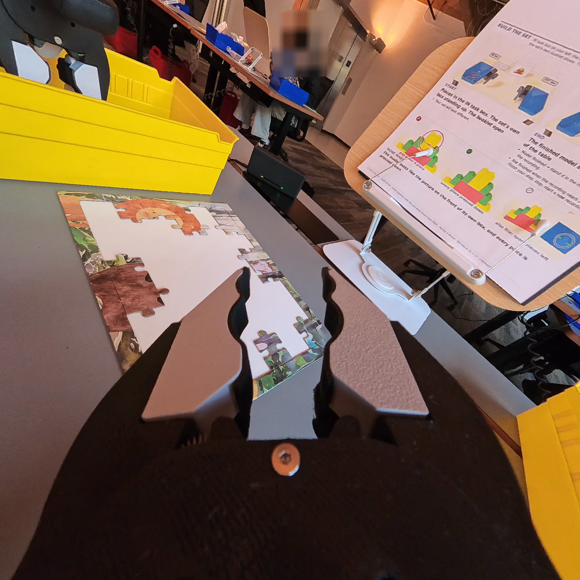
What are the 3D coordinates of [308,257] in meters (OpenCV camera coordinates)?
(0.032, -0.056, 0.423)

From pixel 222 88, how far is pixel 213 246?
3.116 meters

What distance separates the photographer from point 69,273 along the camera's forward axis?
21.4cm

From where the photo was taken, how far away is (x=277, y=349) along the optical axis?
260 mm

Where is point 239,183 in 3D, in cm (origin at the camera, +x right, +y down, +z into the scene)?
(-10.4, -21.8, 49.7)

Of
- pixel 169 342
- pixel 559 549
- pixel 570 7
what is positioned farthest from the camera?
pixel 570 7

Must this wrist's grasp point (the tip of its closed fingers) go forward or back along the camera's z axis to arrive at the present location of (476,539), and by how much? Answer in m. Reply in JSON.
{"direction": "back", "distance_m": 0.113}

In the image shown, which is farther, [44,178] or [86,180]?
[86,180]

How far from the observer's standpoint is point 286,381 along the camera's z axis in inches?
9.44

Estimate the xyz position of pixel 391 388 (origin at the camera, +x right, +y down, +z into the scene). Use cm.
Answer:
(2.9, 2.8, 6.8)

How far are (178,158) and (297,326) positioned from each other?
0.904ft

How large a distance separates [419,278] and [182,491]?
9.492 ft

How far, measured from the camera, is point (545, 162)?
0.935 feet

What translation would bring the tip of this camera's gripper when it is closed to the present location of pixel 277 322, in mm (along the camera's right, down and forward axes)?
(-13, 51, 134)

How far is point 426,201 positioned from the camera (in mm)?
337

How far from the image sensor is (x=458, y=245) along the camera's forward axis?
31.7 centimetres

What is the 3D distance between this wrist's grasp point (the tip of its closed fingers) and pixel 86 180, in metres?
0.300

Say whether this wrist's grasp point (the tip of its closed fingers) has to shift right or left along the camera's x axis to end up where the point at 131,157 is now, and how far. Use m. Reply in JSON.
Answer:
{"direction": "left", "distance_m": 0.192}

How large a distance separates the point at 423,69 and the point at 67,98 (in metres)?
0.438

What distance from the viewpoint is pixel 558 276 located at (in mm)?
278

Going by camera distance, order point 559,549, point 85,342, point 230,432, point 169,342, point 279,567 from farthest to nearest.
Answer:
point 559,549, point 85,342, point 169,342, point 230,432, point 279,567

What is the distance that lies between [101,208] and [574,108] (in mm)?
548

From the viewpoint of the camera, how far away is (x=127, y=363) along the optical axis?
0.186 metres

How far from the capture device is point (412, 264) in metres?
2.791

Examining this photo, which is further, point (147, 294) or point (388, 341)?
point (147, 294)

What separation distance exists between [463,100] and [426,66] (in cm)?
8.0

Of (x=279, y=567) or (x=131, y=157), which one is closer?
(x=279, y=567)
